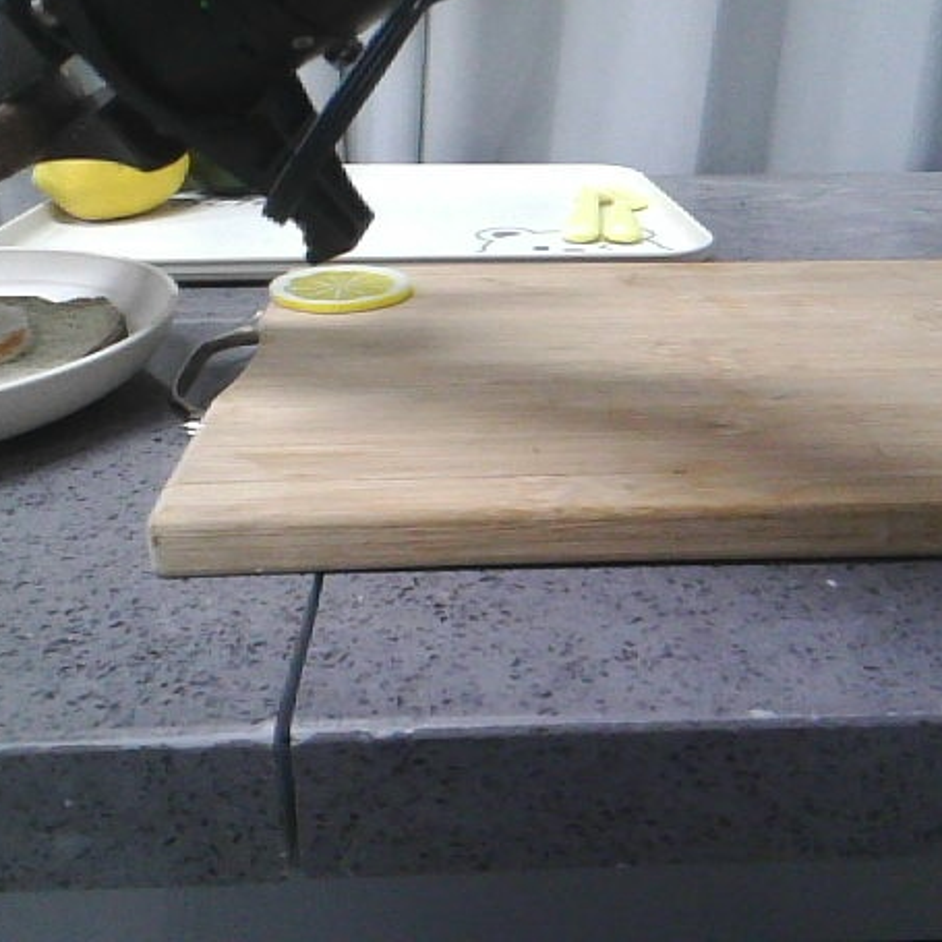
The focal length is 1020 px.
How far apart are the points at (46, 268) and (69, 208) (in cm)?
17.2
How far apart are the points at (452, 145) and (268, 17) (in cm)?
56.6
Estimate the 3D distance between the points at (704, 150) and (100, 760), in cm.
72.5
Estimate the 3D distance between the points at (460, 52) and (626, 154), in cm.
15.4
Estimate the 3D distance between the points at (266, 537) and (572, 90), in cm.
67.1
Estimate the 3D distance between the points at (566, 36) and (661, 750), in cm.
73.4
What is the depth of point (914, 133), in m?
0.81
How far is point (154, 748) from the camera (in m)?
0.20
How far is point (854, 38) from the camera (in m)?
0.82
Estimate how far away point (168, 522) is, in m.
0.25
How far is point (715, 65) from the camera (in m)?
0.80
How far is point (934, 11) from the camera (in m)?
0.78
